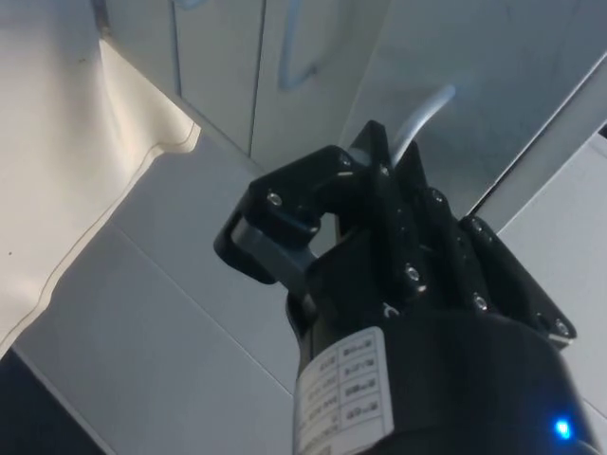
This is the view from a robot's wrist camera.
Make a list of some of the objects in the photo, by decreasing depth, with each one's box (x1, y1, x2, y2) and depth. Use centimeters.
1. white tablecloth: [0, 0, 200, 356], 52.4 cm
2. gray metal cabinet: [105, 0, 176, 94], 42.9 cm
3. gray metal cabinet: [176, 0, 264, 152], 36.7 cm
4. gray metal cabinet: [251, 0, 389, 170], 30.9 cm

